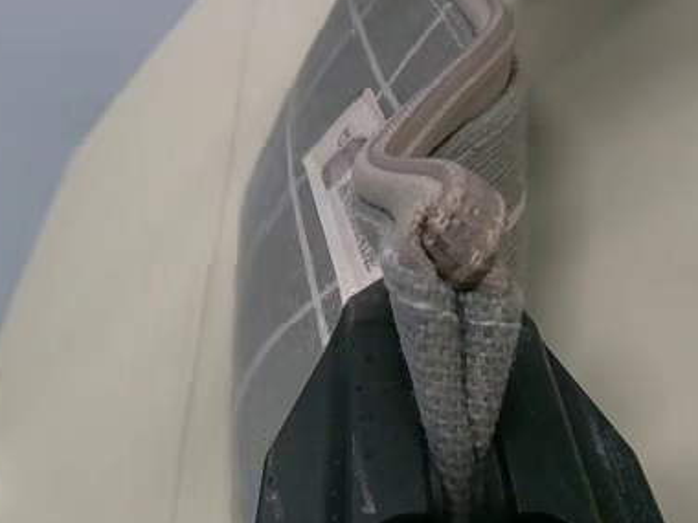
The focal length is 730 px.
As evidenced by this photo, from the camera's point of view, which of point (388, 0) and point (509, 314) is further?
point (388, 0)

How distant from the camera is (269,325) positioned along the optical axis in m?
0.187

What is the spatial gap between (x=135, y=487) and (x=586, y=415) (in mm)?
262

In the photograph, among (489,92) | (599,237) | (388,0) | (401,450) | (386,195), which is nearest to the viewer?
(401,450)

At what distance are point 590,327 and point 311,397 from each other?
90 mm

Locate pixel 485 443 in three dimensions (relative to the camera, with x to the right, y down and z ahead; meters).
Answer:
(0.012, 0.016, 0.064)

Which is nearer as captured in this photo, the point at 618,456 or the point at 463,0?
the point at 618,456

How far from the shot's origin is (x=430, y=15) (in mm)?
168

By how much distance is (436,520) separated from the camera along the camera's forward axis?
6.0cm

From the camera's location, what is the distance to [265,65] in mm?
419

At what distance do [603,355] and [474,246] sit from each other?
8.1cm

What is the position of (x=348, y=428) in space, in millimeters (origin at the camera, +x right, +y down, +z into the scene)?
(0, 15, 65)

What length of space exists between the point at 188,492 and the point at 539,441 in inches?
8.48

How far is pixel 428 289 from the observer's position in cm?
6.7

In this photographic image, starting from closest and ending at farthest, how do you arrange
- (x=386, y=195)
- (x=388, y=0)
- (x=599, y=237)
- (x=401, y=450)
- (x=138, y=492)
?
(x=401, y=450) → (x=386, y=195) → (x=599, y=237) → (x=388, y=0) → (x=138, y=492)

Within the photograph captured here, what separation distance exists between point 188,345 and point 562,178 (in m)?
0.199

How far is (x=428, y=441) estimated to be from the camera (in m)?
0.064

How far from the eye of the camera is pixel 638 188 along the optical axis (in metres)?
0.152

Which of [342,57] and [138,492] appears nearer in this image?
[342,57]

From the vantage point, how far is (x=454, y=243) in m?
0.069

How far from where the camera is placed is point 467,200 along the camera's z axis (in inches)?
2.75

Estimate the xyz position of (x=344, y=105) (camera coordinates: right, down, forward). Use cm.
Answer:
(-0.1, -4.3, 19.7)
